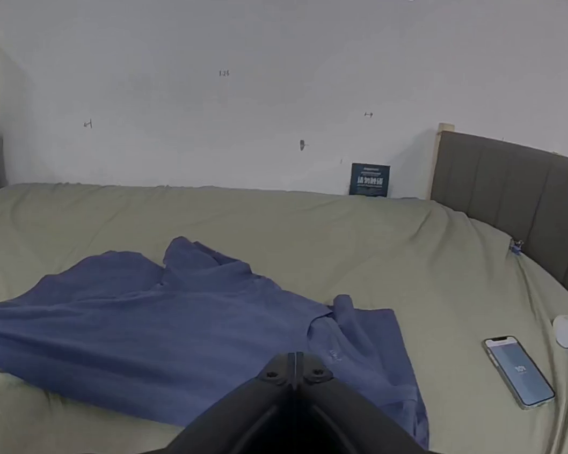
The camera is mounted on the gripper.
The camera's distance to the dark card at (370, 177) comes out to 1306 mm.
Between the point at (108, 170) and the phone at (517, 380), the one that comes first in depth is the phone at (517, 380).
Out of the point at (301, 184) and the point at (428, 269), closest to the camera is the point at (428, 269).
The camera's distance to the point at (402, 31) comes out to 1059 mm.
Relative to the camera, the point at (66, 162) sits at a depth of 1242 mm.
